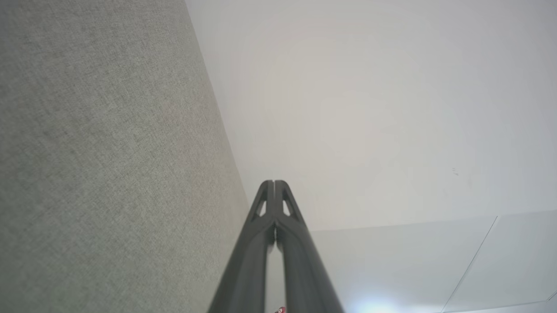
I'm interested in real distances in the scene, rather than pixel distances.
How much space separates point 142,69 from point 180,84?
0.067 m

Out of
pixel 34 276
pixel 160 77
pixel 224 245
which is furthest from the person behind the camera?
pixel 224 245

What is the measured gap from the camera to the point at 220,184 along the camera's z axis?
1.146ft

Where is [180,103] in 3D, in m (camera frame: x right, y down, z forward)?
(-0.118, -0.064, 0.264)

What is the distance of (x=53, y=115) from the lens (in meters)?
0.126

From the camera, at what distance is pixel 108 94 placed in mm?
164

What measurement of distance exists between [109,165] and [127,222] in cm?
4.8

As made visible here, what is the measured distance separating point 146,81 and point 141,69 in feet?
0.039

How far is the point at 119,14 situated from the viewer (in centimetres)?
17.9

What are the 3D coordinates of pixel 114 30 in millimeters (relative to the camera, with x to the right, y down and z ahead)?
(-135, -104, 173)

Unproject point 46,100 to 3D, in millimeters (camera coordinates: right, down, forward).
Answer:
(-136, -33, 122)

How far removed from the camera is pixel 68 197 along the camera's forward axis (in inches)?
5.21

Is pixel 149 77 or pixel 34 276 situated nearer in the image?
pixel 34 276

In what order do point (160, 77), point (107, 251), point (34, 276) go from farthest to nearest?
point (160, 77), point (107, 251), point (34, 276)

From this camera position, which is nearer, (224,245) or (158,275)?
(158,275)

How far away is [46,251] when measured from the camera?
0.391ft

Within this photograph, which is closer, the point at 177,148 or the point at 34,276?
the point at 34,276

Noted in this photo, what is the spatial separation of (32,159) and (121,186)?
2.40 inches

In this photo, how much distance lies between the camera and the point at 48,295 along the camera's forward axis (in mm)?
119

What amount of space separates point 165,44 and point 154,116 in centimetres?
9.6

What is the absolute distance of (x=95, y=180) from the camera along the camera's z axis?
150mm

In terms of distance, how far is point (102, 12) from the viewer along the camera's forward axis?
0.162 meters

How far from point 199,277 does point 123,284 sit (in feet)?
0.363
